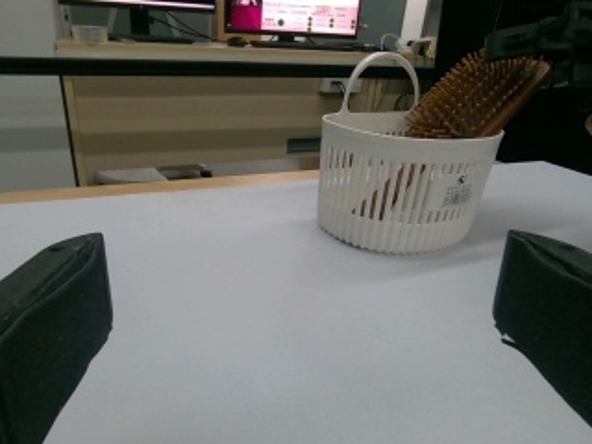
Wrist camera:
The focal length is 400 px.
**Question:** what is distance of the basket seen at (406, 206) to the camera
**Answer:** The basket seen at (406, 206) sits about 32.5 centimetres away.

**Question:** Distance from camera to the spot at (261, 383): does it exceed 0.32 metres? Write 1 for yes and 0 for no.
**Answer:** 0

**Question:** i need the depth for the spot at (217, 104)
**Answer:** It's 142.9 centimetres away.

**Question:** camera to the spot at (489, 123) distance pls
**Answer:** Somewhere near 35.8 centimetres.

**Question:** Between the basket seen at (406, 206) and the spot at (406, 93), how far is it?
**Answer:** Approximately 149.1 centimetres.

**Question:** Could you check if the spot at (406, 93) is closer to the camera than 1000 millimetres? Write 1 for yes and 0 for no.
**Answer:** 0

